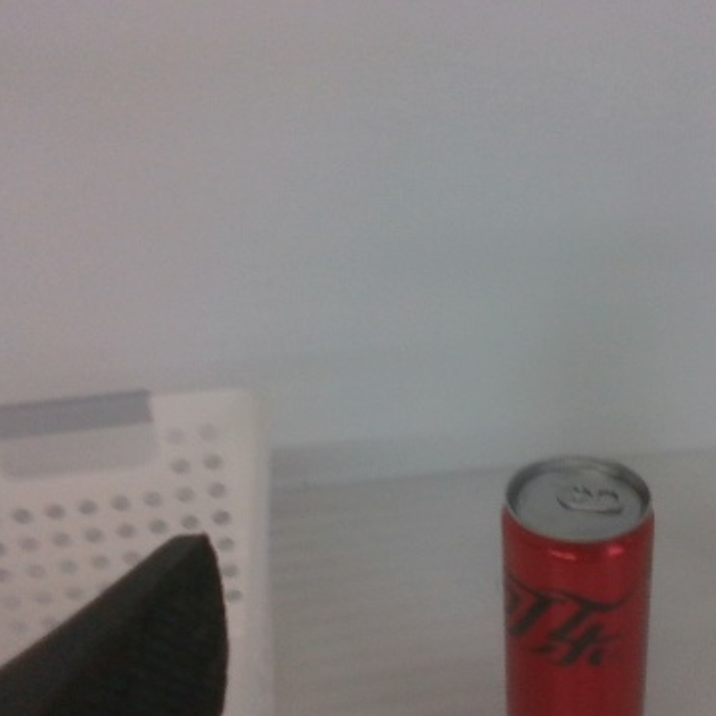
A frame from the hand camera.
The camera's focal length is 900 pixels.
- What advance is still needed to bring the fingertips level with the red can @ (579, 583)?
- 158 millimeters.
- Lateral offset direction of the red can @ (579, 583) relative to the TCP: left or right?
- Right.
